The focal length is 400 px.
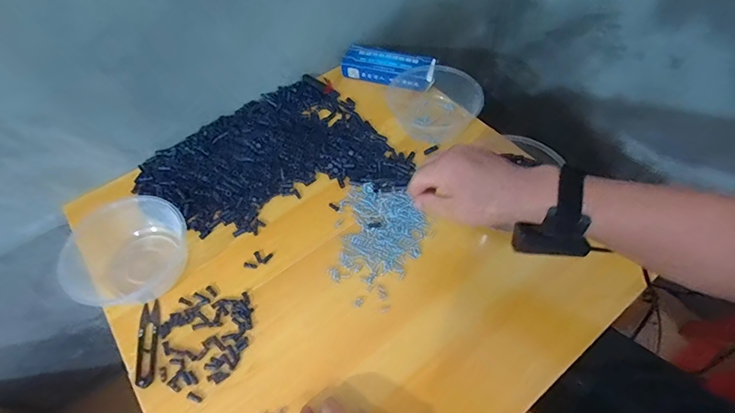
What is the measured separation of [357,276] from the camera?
19.79 inches

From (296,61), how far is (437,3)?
34.8 cm

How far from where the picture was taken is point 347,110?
0.666 meters

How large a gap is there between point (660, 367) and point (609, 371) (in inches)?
2.11

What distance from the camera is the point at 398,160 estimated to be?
0.598 metres

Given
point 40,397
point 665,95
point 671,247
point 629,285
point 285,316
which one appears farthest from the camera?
point 40,397

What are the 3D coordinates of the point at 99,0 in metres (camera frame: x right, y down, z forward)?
(-0.310, -0.238, 0.460)

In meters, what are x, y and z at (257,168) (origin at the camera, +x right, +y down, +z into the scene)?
(-0.158, -0.055, 0.572)

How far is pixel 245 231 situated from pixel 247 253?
3.4 centimetres

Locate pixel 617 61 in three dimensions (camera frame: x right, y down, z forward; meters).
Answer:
(0.482, -0.280, 0.766)

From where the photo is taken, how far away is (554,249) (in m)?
0.407

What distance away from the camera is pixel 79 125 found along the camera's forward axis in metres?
0.530

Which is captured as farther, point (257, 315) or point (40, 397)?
point (40, 397)

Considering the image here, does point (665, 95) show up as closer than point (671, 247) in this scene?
No

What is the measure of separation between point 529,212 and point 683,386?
255 millimetres

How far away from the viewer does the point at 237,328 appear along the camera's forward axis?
473 millimetres

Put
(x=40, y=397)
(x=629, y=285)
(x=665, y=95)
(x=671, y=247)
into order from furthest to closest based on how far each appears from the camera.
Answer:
(x=40, y=397), (x=665, y=95), (x=629, y=285), (x=671, y=247)

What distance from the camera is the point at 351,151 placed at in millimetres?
601

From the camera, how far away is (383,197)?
1.844ft

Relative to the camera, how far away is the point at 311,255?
1.712 feet

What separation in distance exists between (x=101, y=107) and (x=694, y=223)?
670 millimetres

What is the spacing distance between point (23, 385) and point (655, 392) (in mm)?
1070

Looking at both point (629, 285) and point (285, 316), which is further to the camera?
point (629, 285)
